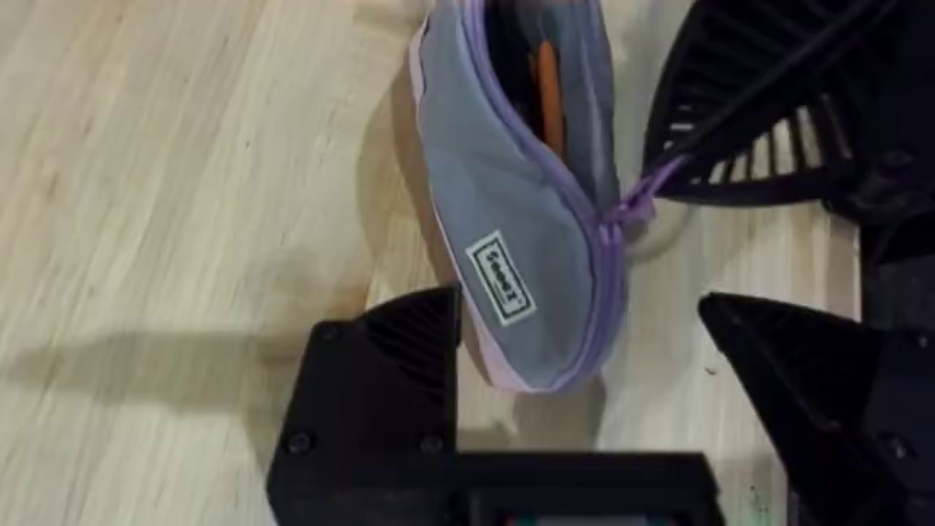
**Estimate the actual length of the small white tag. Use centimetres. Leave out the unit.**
4.2

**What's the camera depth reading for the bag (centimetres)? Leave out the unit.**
25.6

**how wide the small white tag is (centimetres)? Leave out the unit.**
1.7

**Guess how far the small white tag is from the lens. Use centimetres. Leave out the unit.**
25.1

